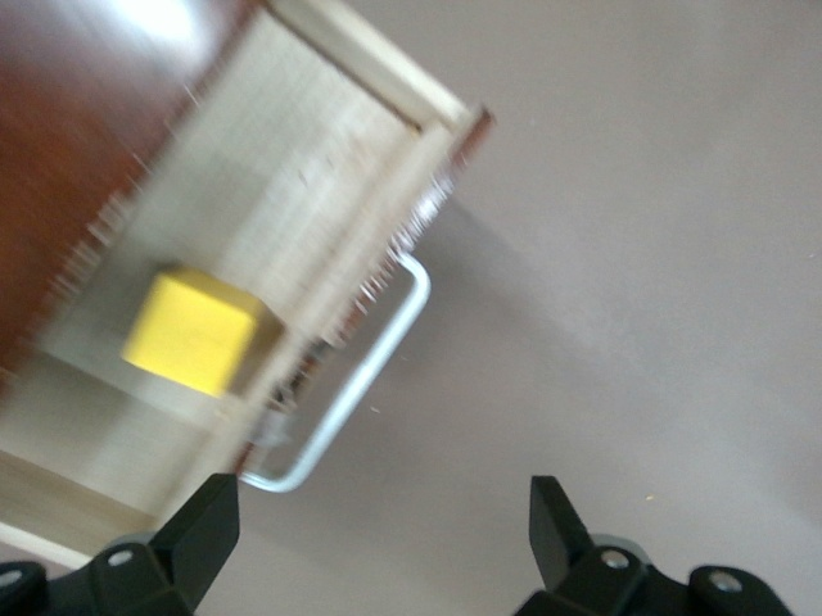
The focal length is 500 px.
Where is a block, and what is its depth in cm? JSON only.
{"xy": [198, 333], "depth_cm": 25.5}
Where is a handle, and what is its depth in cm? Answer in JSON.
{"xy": [365, 385], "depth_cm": 45.0}
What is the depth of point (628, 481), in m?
0.522
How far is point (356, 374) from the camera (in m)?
0.448
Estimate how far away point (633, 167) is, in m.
0.461
